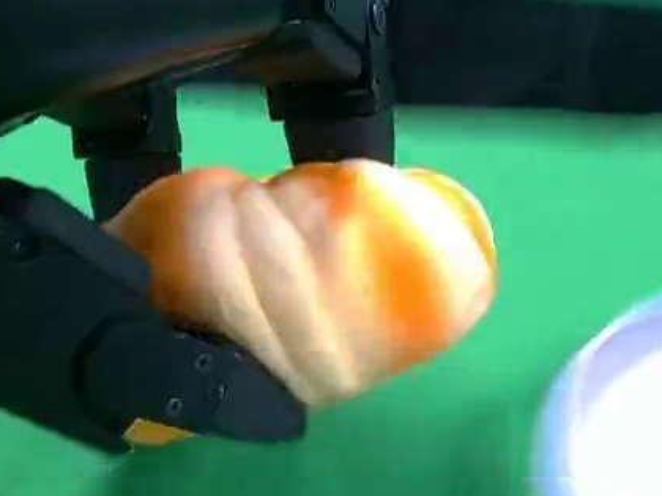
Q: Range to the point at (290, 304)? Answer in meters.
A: Around 0.119 m
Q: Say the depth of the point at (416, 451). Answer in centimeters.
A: Around 20.2 cm
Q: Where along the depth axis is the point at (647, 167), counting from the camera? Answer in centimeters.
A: Around 39.6 cm
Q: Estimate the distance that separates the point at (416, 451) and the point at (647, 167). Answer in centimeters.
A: Around 28.3 cm
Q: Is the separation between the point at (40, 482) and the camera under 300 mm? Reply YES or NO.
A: YES
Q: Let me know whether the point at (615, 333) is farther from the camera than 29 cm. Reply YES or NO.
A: NO
